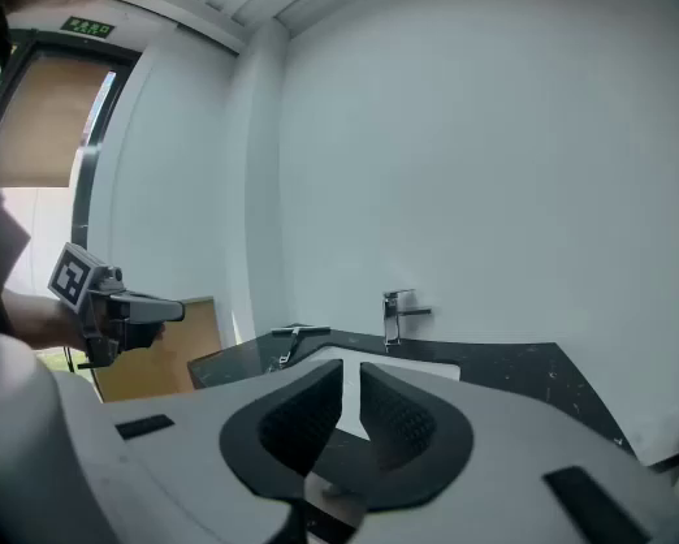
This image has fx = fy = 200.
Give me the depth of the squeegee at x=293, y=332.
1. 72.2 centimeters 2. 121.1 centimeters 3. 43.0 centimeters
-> 1.
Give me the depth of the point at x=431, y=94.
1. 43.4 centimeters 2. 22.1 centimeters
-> 1.
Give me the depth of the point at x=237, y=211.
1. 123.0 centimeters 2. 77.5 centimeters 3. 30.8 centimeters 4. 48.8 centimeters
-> 2.
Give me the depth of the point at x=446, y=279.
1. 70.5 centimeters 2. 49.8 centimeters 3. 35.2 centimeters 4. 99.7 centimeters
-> 2.
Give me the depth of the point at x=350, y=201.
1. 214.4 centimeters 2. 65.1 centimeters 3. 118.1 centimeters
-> 2.
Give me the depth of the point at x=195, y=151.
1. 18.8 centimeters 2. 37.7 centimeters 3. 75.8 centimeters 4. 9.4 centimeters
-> 3.
